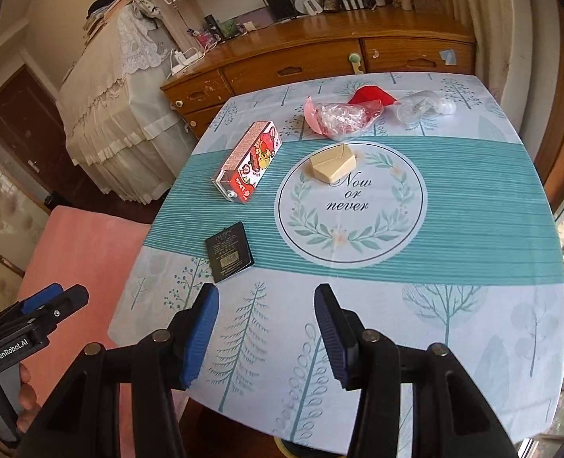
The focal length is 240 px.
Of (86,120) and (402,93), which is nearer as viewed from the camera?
(402,93)

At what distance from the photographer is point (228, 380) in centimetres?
22.8

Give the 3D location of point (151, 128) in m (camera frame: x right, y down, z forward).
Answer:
(-0.624, -0.483, 0.985)

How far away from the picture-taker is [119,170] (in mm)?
1370

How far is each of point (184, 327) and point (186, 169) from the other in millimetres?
465

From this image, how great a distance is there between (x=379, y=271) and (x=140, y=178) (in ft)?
5.213

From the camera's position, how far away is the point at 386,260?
244 millimetres

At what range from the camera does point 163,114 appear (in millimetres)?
1006

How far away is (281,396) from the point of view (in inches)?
8.00

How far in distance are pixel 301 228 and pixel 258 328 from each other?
0.130 meters

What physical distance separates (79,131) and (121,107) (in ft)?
2.685

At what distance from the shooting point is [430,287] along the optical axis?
0.210m

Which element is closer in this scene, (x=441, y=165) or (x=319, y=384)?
(x=319, y=384)

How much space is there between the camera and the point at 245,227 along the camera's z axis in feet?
1.102

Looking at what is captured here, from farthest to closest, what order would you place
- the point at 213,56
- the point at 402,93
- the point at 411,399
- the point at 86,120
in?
1. the point at 86,120
2. the point at 213,56
3. the point at 402,93
4. the point at 411,399

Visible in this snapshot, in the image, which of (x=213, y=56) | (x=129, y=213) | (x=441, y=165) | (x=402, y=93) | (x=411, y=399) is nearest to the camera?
(x=411, y=399)

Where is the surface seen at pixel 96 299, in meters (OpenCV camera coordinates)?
(-0.563, 0.222, 0.568)

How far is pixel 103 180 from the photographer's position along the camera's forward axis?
184.7cm

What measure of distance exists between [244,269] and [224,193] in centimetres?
12.2

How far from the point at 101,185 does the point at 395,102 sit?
8.487 feet

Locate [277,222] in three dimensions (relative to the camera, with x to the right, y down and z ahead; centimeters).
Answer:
(-0.7, -0.9, 32.2)

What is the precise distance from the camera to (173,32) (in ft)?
2.629

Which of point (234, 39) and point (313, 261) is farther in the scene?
point (234, 39)
